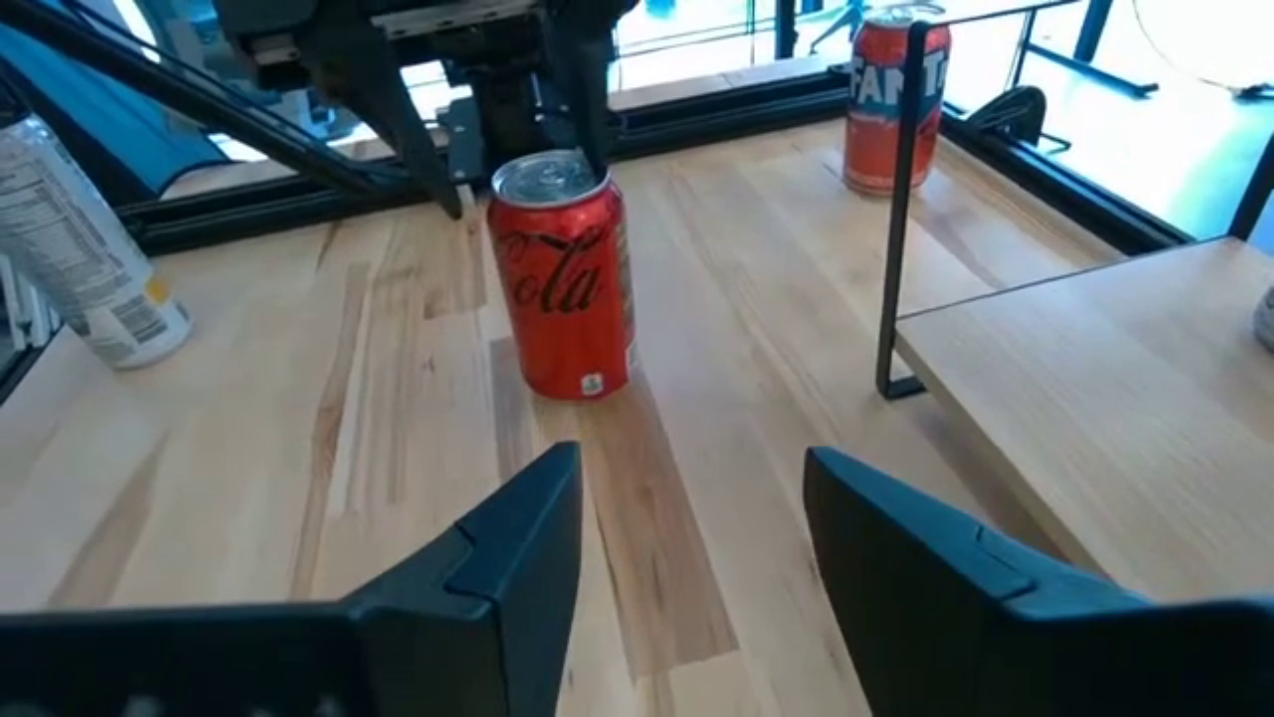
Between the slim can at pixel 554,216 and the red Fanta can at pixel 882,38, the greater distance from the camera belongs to the red Fanta can.
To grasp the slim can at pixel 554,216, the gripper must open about 0.06 metres.
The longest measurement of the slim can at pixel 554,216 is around 0.13 metres.
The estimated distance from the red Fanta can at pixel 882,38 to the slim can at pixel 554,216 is 0.28 metres.
